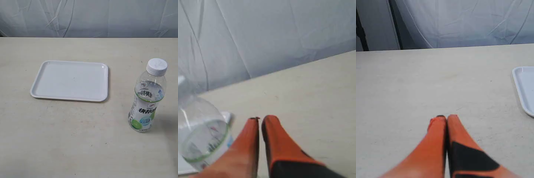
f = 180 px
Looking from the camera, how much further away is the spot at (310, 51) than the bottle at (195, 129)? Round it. 18 inches
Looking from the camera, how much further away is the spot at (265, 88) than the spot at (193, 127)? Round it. 15 inches
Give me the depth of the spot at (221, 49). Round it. 28 inches
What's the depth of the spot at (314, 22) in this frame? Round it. 25 inches
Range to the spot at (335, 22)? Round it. 25 inches
